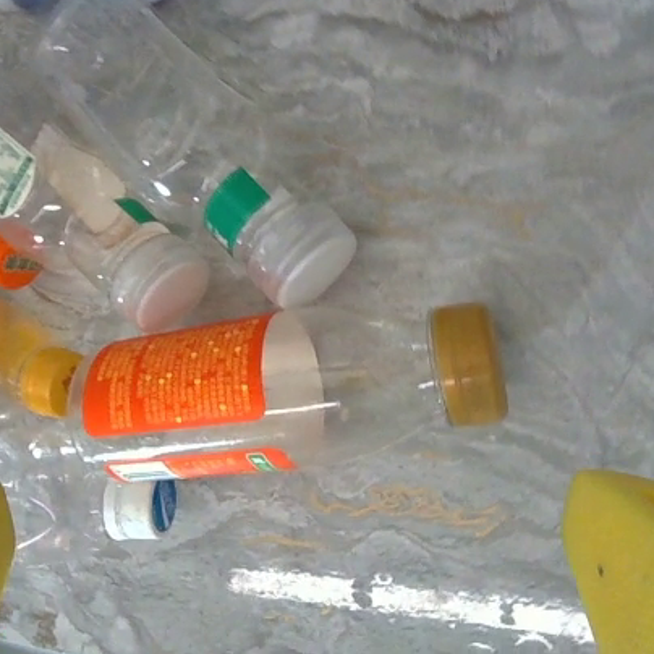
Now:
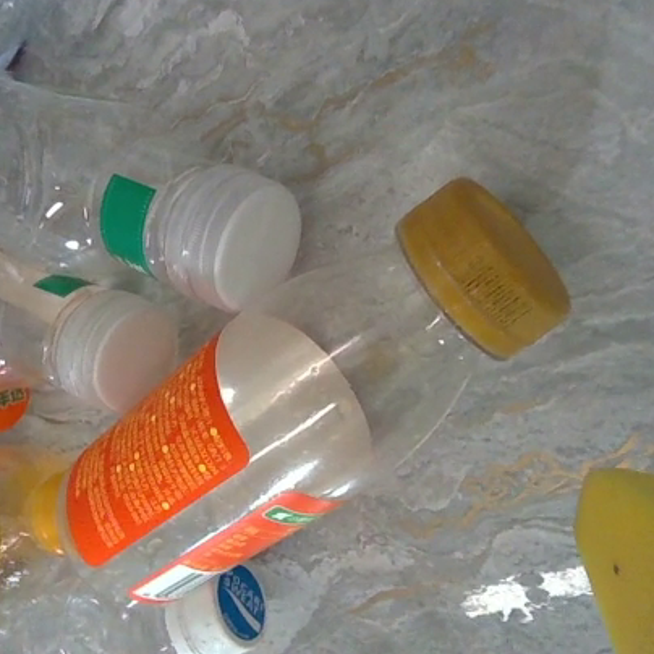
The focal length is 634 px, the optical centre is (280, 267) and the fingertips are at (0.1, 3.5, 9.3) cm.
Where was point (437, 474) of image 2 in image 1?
[354, 475]
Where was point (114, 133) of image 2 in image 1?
[251, 135]
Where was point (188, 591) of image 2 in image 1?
[142, 481]
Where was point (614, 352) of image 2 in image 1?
[511, 450]
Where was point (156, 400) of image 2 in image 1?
[198, 342]
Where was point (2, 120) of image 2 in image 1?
[175, 82]
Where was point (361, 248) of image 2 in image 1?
[381, 303]
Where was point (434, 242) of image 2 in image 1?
[453, 339]
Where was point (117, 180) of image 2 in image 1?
[242, 173]
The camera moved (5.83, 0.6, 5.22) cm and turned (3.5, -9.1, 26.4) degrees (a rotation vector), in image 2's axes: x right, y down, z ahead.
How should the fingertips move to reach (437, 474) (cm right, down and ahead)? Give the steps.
Match in image 1: (354, 475)
Lens distortion: small
With the camera's turn undone = (354, 475) rotated by (-3.5, 9.1, -26.4) degrees = (559, 445)
Shift in x = 559 - 437 = 122 px
Pixels from centre = 559 - 280 = 279 px
Depth = (focal length × move right - pixels from centre × move ahead) / shift = (634 × 5.83 - 279 × 5.22) / 122 = (3696.22 - 1456.38) / 122 = 2239.84 / 122 = 18.4 cm
Right of the camera = (x - centre x) × depth / focal length = (437 - 280) × 18.4 / 634 = 4.6 cm
Down from the camera = (y - centre y) × depth / focal length = (474 - 267) × 18.4 / 634 = 6.0 cm
From the fingertips = (right, down, depth) - fingertips = (4.6, 6.0, 18.4) - (0.1, 3.5, 9.3) = (4.5, 2.5, 9.1) cm
Is that point where the fingertips would close? no
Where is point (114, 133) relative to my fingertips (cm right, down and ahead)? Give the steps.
Match in image 1: (251, 135)
Lens distortion: small
With the camera's turn undone = (251, 135) rotated by (-3.5, 9.1, -26.4) degrees = (302, 177)
Shift in x = 302 - 114 = 188 px
Pixels from centre = 302 - 280 = 22 px
Depth = (focal length × move right - pixels from centre × move ahead) / shift = (634 × 5.83 - 22 × 5.22) / 188 = (3696.22 - 114.84) / 188 = 3581.38 / 188 = 19.0 cm
Right of the camera = (x - centre x) × depth / focal length = (114 - 280) × 19.0 / 634 = -5.0 cm
Down from the camera = (y - centre y) × depth / focal length = (133 - 267) × 19.0 / 634 = -4.0 cm
From the fingertips = (right, down, depth) - fingertips = (-5.0, -4.0, 19.0) - (0.1, 3.5, 9.3) = (-5.1, -7.5, 9.7) cm
Is that point where the fingertips would close? no
